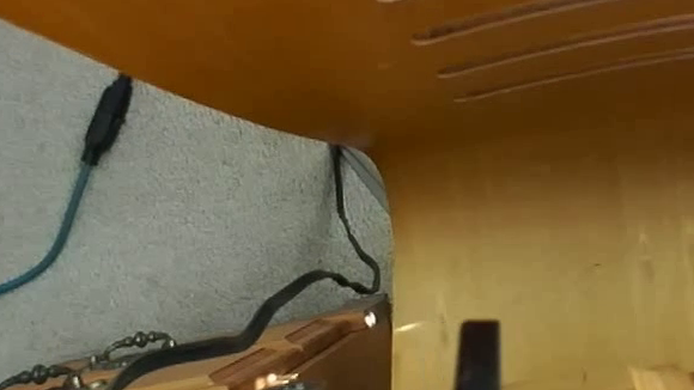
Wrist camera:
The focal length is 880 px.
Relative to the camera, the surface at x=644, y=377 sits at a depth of 27 centimetres.
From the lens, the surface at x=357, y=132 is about 44 centimetres away.
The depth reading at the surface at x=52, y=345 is 105 centimetres.
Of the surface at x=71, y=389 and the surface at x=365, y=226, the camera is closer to the surface at x=71, y=389.
